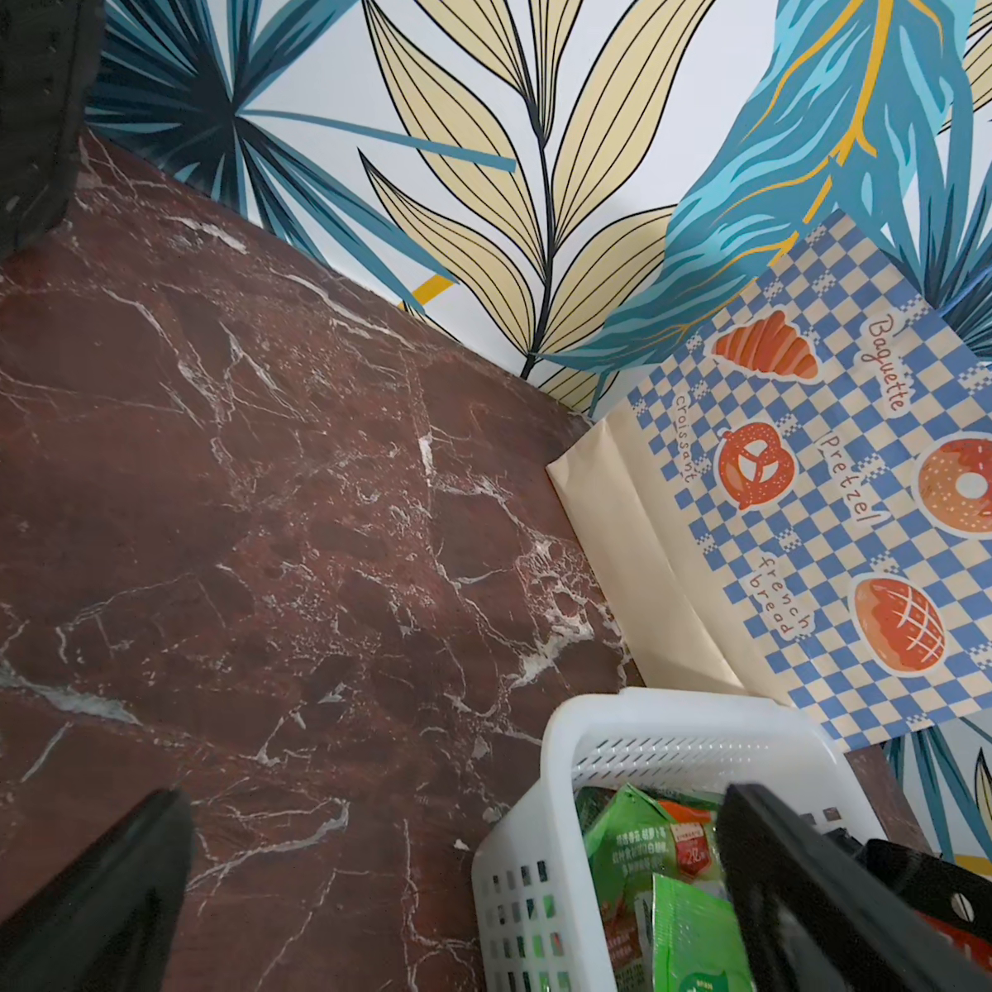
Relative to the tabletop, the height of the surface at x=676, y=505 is 97 millimeters.
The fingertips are 170 millimeters off the tabletop.
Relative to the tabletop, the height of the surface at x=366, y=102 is 110 millimeters.
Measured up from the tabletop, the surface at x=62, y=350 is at 0 millimeters.
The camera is 255 millimeters above the tabletop.
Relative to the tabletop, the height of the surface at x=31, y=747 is 0 millimeters.
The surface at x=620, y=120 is 214 millimeters above the tabletop.
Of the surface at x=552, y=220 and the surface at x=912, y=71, the surface at x=552, y=220 is lower.
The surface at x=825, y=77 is 329 millimeters above the tabletop.
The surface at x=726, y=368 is 175 millimeters above the tabletop.
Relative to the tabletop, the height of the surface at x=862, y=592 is 169 millimeters.
